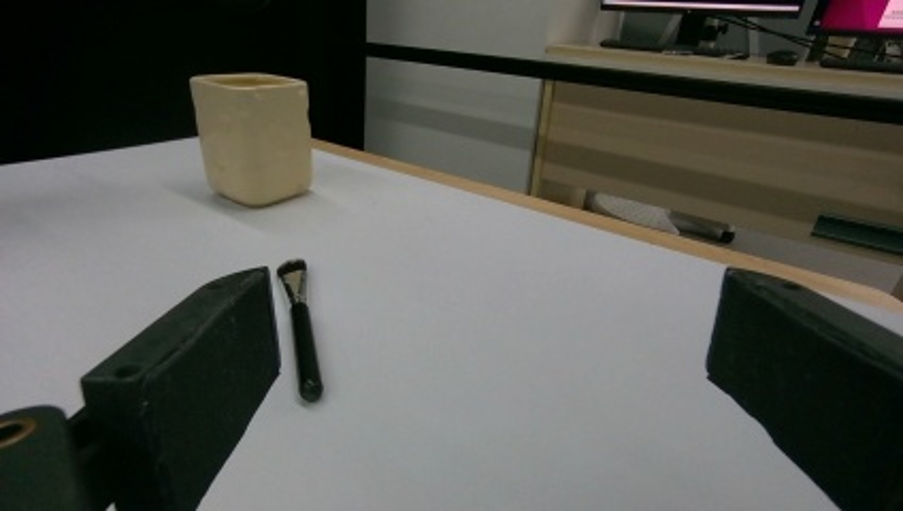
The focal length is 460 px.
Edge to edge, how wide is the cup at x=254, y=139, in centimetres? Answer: 9.6 cm
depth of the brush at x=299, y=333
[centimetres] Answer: 25.5 cm
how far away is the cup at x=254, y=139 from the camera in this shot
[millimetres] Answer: 403 mm
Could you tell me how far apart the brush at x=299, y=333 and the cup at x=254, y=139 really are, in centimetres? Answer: 22.4 cm
